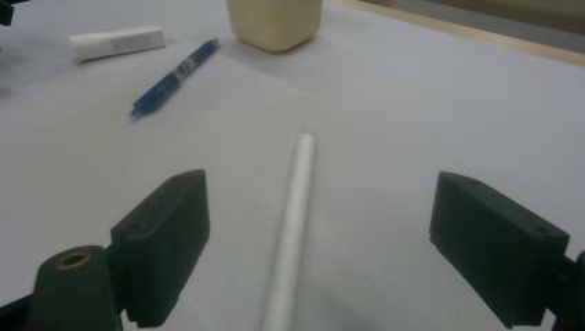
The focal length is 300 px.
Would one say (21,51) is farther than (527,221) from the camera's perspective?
Yes

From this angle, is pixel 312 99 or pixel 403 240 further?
pixel 312 99

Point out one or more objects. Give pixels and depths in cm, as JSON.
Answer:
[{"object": "blue pen", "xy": [171, 77], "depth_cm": 27.0}, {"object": "slim white pen", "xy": [293, 221], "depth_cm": 16.9}, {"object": "cream square cup", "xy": [275, 24], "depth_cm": 29.1}]

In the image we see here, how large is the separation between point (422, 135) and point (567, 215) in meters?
0.096

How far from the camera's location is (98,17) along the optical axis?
1.325 ft

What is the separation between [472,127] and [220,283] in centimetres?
21.5

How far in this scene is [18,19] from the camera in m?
0.395

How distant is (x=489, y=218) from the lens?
0.073m

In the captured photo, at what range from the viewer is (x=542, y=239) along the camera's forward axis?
0.203 feet

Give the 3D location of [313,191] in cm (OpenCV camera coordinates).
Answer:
(1.4, 1.6, 18.9)

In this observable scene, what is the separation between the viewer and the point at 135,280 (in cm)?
6.3

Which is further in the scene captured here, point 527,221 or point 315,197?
point 315,197

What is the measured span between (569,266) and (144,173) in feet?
0.691

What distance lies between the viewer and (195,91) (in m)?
0.272

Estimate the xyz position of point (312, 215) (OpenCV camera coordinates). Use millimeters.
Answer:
(12, 30, 176)

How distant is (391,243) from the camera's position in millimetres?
162

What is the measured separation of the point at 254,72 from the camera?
29.5 centimetres

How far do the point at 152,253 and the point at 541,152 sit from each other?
25.7 centimetres
